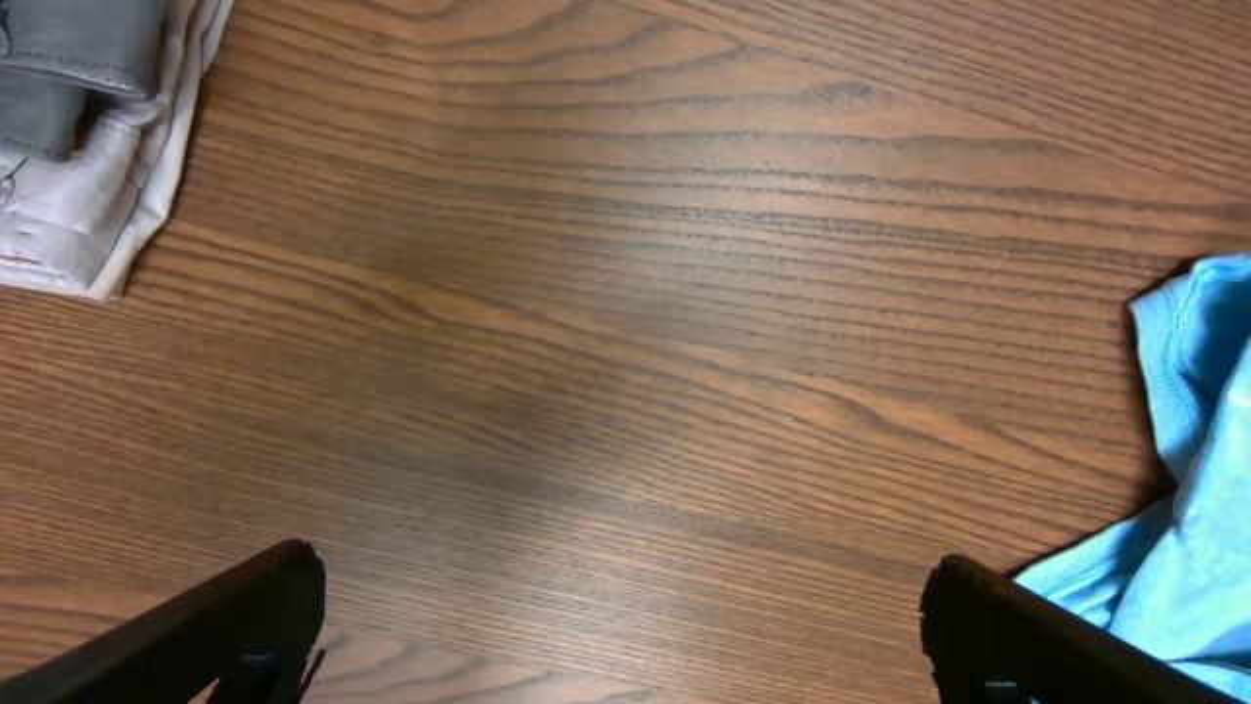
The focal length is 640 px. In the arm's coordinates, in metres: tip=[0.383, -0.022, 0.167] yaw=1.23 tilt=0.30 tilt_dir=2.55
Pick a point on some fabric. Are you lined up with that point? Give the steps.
Fabric: pixel (1154, 579)
Going straight down, the gripper lands at: (594, 364)
Gap right in the image ≈ 0.256 m
Gap up in the image ≈ -0.098 m
Image right, in the arm's axes = (cos(yaw), sin(yaw)) = (cos(1.23), sin(1.23)) = (0.334, 0.942)
Image up, in the arm's axes = (-sin(yaw), cos(yaw)) = (-0.942, 0.334)
Move = gap right × image right + gap up × image up = 0.256 × (0.334, 0.942) + (-0.098) × (-0.942, 0.334) = (0.178, 0.208) m
Target = tip + move = (0.383, -0.022) + (0.178, 0.208) = (0.561, 0.186) m
Length of the move = √(0.178² + 0.208²) = 0.274 m
Lined up (within 0.02 m)? 0.274 ≥ 0.02, so no
